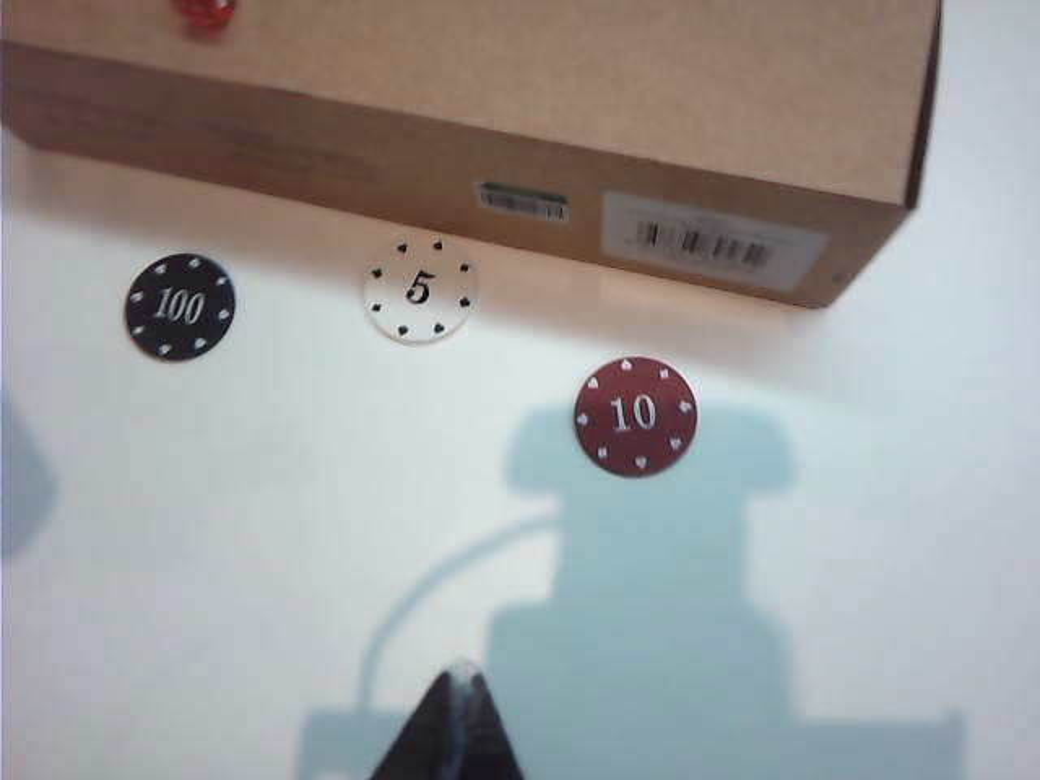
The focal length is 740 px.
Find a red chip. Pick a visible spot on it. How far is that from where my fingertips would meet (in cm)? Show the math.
Where the fingertips would meet: pixel (460, 675), depth: about 9.6 cm
Red chip: pixel (634, 415), depth: about 23.6 cm
Forward = object depth - fingertip depth = 23.6 - 9.6 = 14.0 cm
Right of the fingertips: about 4.3 cm
Down from the fingertips: about -2.8 cm
Straight-line distance = sqrt(forward^2 + right^2 + down^2) = sqrt(14.0^2 + 4.3^2 + (-2.8)^2) = 14.9 cm
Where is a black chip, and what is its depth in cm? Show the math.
Pixel: (181, 307)
Opposite edges: (124, 307), (234, 307)
Size in pixels = 234 - 124 = 110 px
Physical size: about 3.9 cm
Distance = focal length * physical size / size in pixels = 740 * 3.9 / 110 = 26.2 cm
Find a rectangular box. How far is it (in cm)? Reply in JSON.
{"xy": [537, 98], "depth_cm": 18.8}
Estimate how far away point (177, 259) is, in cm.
25.9
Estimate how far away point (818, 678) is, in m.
0.217
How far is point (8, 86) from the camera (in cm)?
22.9
